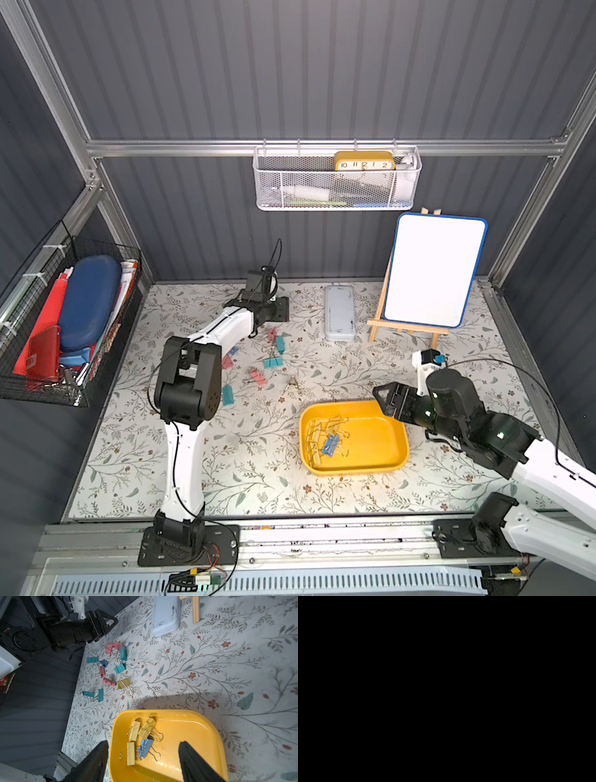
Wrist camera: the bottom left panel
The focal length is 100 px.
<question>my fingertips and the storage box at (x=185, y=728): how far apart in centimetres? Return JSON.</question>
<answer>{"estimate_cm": 17.3}</answer>
